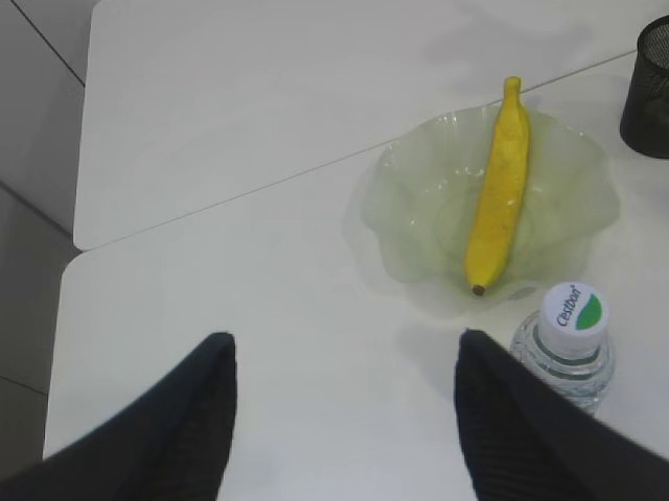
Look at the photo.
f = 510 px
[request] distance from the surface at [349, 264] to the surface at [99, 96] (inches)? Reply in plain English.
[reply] Measured point to point, the surface at [349, 264] and the surface at [99, 96] are 21.0 inches apart.
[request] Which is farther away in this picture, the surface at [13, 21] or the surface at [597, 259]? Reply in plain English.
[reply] Between the surface at [13, 21] and the surface at [597, 259], the object deeper in the scene is the surface at [13, 21].
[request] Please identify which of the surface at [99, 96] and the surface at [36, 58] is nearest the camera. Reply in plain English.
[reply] Between the surface at [99, 96] and the surface at [36, 58], the lens is nearest to the surface at [99, 96].
